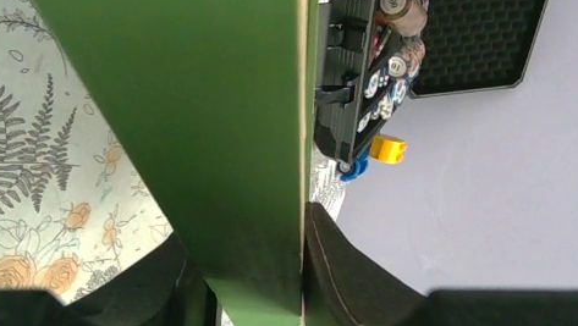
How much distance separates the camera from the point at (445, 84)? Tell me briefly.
Roughly 31.6 inches.

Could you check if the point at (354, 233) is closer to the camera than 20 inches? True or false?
False.

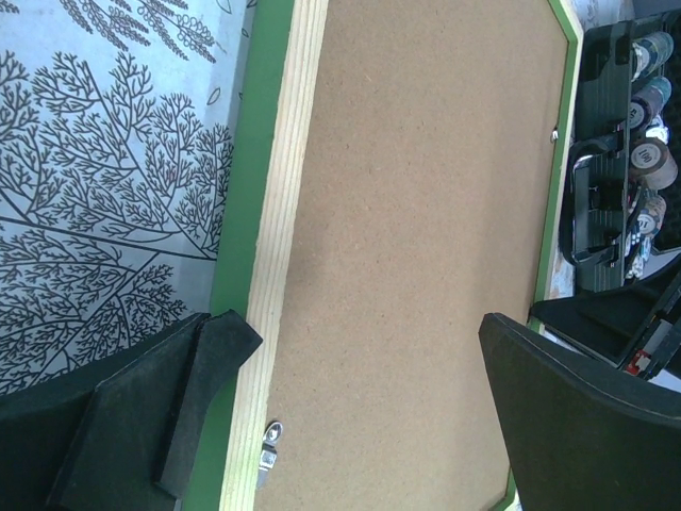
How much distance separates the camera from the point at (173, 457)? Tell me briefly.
Roughly 4.4 inches.

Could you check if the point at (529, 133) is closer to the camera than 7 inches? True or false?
False.

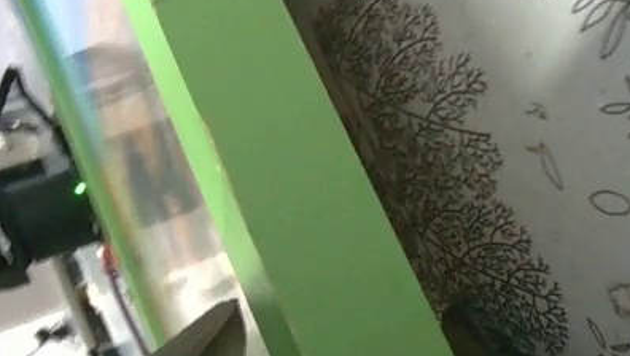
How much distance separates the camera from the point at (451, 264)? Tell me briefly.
Roughly 5.6 inches.

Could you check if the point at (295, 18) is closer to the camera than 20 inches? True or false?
True.

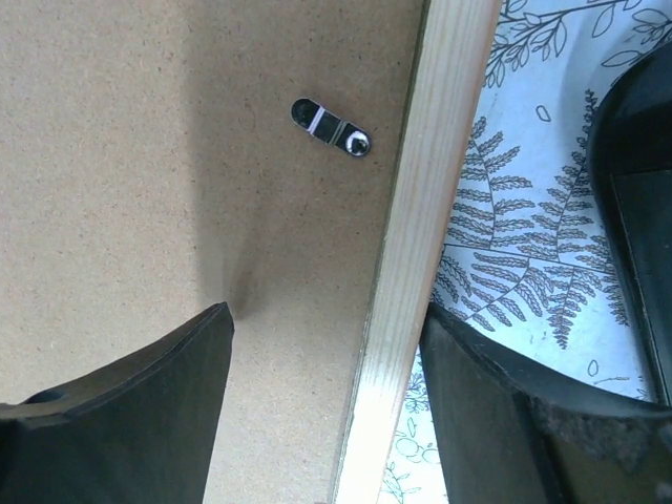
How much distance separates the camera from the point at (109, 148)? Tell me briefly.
Roughly 5.6 inches.

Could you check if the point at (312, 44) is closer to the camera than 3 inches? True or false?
False.

